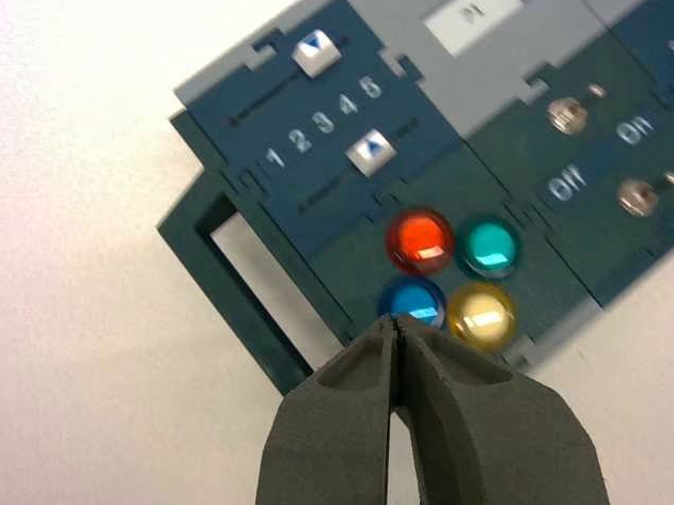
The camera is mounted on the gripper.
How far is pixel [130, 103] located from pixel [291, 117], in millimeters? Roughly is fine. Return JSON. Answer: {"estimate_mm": 152}
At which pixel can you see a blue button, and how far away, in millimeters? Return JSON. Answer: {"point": [411, 299], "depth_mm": 217}
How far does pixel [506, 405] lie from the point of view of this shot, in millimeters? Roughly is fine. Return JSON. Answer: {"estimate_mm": 76}
